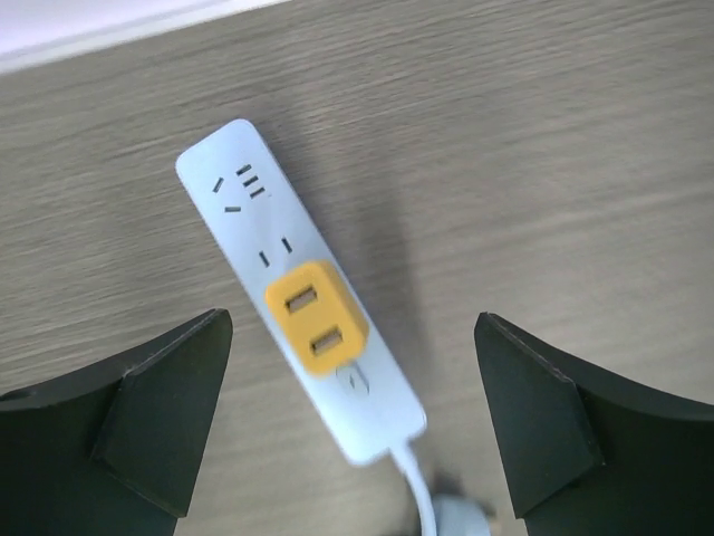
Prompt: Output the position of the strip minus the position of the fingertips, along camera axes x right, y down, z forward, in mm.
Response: (-55, -49, 58)

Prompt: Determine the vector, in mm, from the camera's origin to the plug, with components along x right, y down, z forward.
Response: (-16, 19, 160)

